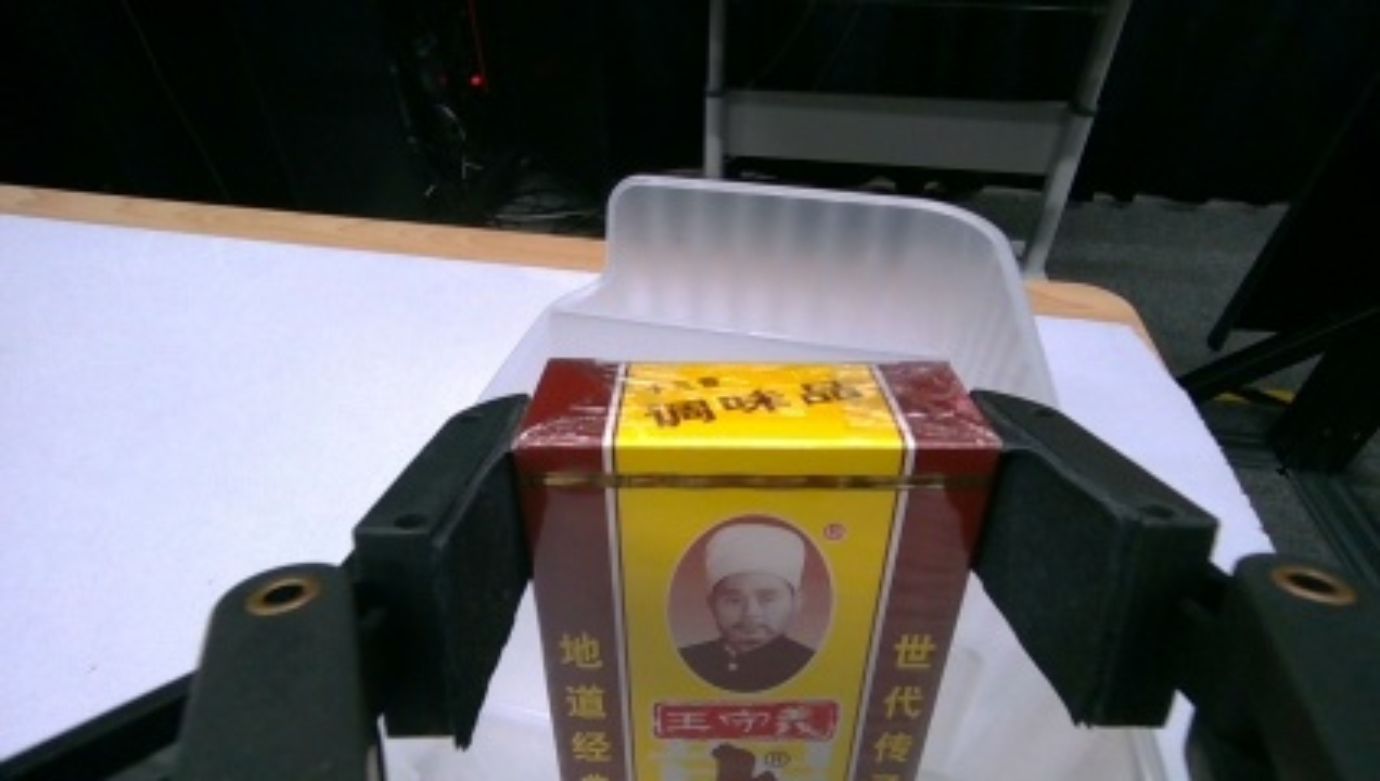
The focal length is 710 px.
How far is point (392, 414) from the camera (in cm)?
28.8
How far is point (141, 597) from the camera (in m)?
0.219
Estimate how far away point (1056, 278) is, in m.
1.693
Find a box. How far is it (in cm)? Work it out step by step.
Pixel: (753, 496)
Endpoints: (535, 569), (968, 569)
Span in the image = 968 − 535 = 433 px
True span ≈ 5.4 cm
Distance from the camera = focal length × true span ÷ span in the image = 710 × 5.4 ÷ 433 = 8.9 cm
